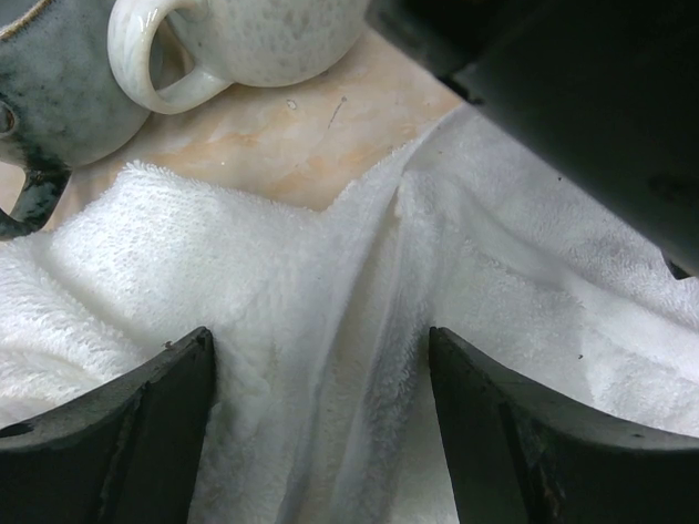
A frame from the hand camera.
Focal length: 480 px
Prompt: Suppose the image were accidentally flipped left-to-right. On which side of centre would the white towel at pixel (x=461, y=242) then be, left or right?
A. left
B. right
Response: A

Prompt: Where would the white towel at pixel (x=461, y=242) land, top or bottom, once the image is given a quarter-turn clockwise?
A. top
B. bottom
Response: B

